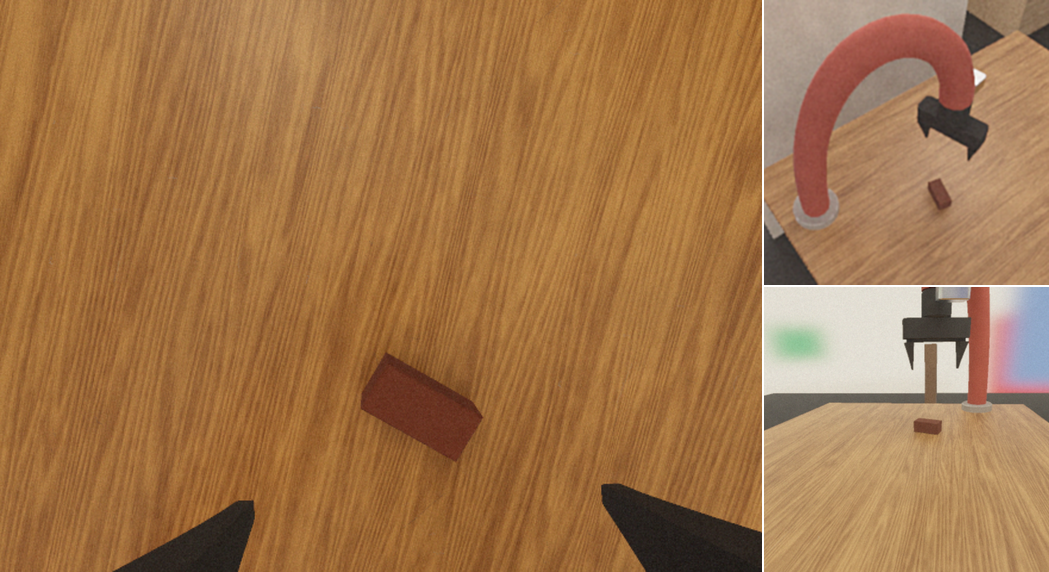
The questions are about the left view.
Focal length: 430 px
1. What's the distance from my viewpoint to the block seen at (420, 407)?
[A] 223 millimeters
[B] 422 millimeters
A
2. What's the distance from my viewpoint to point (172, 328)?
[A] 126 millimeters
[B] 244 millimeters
B
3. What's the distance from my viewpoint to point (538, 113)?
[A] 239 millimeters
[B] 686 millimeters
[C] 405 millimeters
A
